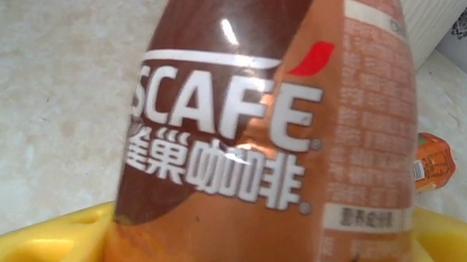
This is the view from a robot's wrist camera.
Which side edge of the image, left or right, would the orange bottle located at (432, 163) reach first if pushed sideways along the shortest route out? right
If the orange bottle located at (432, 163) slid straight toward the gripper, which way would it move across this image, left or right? left
